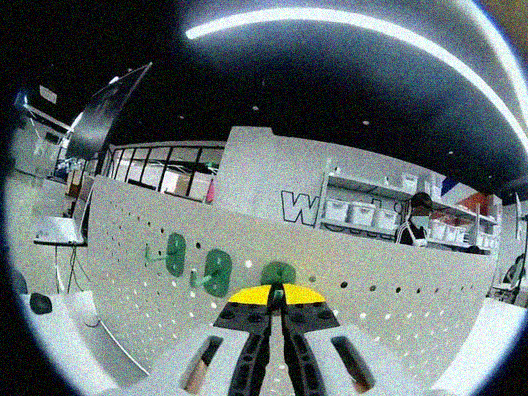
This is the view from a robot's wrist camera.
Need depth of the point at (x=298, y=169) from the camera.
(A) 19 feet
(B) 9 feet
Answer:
B
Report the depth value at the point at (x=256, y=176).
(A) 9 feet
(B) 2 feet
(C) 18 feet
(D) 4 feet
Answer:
A
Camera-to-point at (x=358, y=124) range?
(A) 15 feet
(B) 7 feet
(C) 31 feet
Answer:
B
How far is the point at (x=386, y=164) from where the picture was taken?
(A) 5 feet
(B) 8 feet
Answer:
B
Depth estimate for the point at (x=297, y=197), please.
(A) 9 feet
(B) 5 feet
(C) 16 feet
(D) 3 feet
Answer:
A
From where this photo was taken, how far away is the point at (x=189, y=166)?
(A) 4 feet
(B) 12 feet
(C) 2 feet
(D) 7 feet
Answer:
B
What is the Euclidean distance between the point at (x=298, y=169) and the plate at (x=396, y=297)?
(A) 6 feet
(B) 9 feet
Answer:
B
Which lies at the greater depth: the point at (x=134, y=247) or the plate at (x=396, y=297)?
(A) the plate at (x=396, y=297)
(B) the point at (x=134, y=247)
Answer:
B
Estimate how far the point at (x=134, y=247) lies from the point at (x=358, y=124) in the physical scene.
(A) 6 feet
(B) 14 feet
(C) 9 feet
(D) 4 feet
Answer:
C
